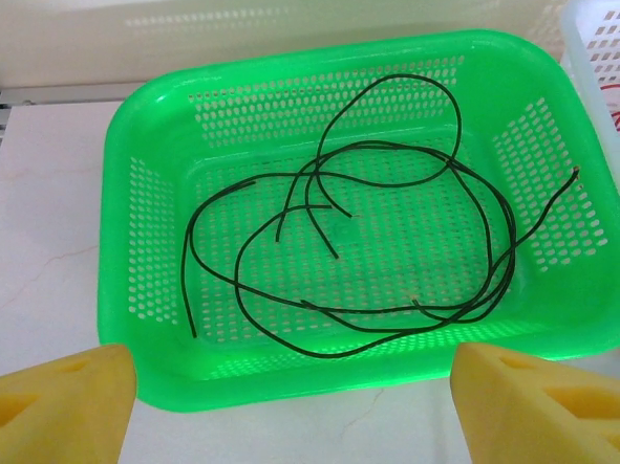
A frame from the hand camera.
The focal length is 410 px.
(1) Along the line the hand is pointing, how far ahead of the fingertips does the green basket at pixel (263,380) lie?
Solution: approx. 11.8 centimeters
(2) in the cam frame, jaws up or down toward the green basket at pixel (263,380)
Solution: down
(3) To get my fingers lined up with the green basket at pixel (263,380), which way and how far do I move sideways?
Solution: left 1.6 centimeters
